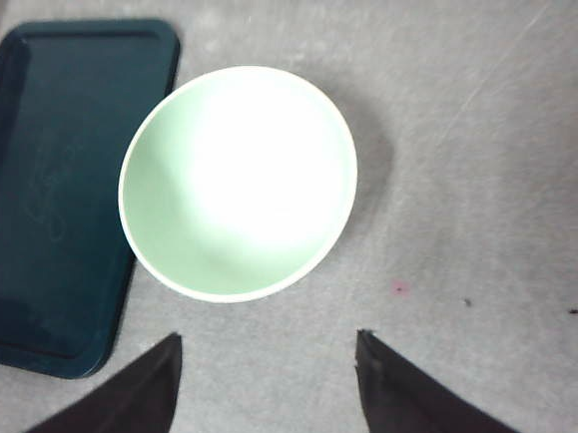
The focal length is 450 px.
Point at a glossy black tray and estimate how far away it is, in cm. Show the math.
Position in the image: (42, 190)
Edges: (12, 365), (87, 20)
Span in the image = √((87 − 12)² + (365 − 20)²) = 353 px
Real span ≈ 26.5 cm
Distance = focal length × real span ÷ span in the image = 450 × 26.5 ÷ 353 = 33.8 cm
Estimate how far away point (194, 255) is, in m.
0.290
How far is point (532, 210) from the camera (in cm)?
26.1
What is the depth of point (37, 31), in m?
0.369
